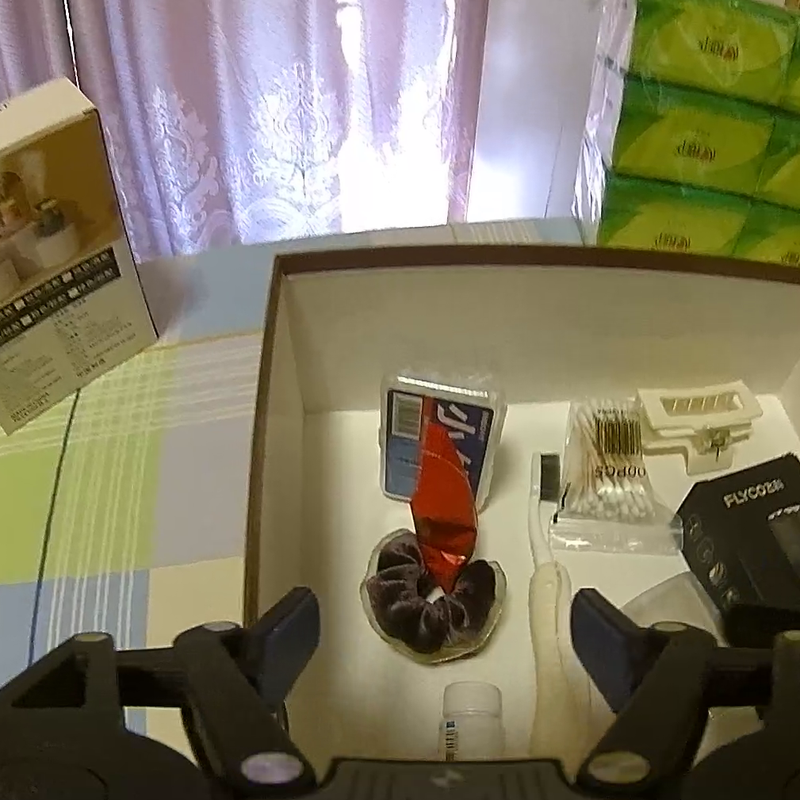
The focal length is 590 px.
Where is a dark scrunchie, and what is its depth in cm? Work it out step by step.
Pixel: (449, 627)
Opposite edges: (367, 577), (493, 625)
Size in pixels = sqrt((493 - 367)**2 + (625 - 577)**2) = 135 px
Real size ~ 5.9 cm
Depth = focal length * real size / size in pixels = 590 * 5.9 / 135 = 25.8 cm
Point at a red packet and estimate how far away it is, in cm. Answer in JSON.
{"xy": [444, 516], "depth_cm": 24.3}
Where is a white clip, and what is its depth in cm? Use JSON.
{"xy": [704, 419], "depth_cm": 33.8}
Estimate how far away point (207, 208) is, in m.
1.20
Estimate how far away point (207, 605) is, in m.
0.28
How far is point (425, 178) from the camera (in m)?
1.26
